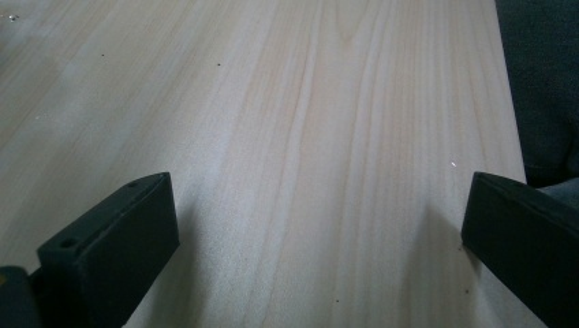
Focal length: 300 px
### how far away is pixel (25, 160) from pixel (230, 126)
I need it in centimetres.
7.6 cm

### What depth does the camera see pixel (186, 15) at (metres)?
0.145 m

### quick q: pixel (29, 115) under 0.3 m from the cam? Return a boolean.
true

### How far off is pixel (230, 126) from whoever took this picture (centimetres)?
11.6 cm

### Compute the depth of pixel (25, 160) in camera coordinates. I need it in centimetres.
10.8 cm

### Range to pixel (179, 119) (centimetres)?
11.7 cm

